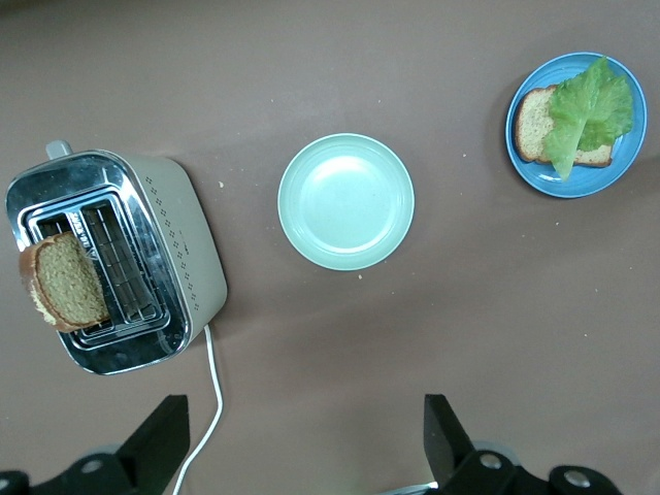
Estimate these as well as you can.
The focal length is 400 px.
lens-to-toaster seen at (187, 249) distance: 495 mm
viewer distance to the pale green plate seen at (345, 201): 599 mm
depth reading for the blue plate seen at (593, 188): 580 mm
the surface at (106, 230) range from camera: 452 mm
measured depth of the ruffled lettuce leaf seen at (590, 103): 531 mm
